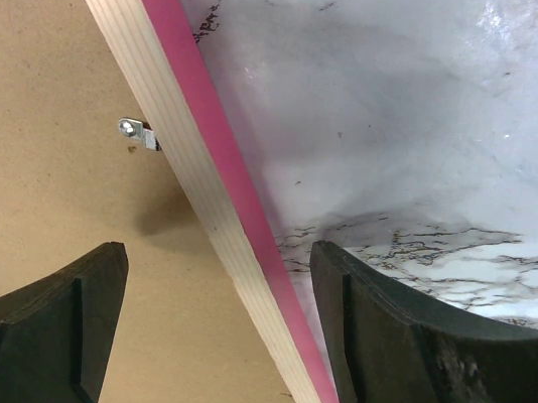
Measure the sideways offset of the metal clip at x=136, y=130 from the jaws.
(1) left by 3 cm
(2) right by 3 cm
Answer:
1
